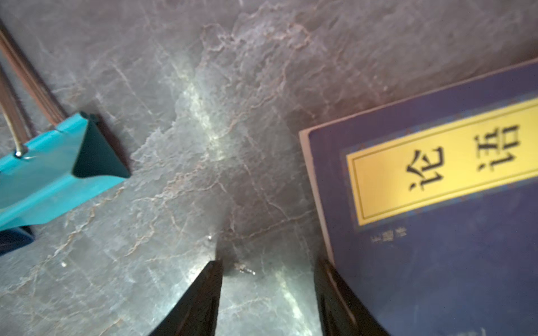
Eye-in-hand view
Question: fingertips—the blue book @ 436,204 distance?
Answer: 8.0 centimeters.

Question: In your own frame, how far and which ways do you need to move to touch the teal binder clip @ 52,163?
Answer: Left 9.0 centimeters, up 5.3 centimeters, forward 0.8 centimeters.

